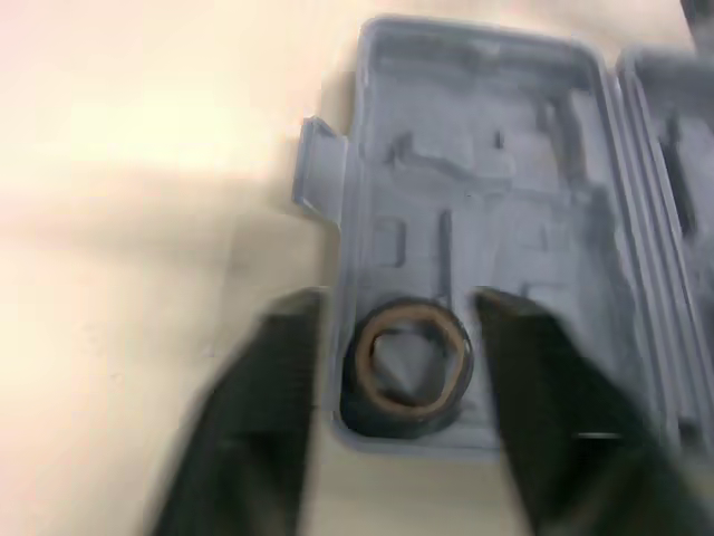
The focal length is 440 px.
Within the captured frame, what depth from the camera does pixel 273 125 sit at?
0.651 ft

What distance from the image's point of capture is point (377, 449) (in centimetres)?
13.2

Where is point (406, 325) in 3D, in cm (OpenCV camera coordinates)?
(1.8, 2.2, 16.1)

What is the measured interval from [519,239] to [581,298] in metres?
0.034

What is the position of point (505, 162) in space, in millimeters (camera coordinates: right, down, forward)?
(67, -46, 196)

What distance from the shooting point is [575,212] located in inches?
7.50

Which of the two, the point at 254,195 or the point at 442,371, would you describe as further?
the point at 254,195

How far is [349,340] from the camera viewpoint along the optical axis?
154 mm

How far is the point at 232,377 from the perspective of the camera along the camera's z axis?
69 mm

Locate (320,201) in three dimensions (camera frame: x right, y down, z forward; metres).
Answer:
(-0.013, -0.024, 0.164)

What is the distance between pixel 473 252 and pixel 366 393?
0.071 metres

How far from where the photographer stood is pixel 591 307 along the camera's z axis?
17.2 cm

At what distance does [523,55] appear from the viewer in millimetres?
217

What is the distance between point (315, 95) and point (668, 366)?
18.4 cm

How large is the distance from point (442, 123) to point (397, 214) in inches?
2.23

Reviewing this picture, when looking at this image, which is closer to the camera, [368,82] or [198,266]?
[198,266]

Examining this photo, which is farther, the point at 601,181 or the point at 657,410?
the point at 601,181

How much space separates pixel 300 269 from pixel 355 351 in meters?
0.039

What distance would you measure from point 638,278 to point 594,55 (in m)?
0.117

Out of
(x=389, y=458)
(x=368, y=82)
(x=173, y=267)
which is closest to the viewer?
(x=389, y=458)

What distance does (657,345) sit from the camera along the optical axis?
160 millimetres

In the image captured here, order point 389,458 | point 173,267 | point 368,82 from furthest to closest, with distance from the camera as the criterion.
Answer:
point 368,82, point 173,267, point 389,458

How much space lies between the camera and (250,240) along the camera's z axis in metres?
0.174
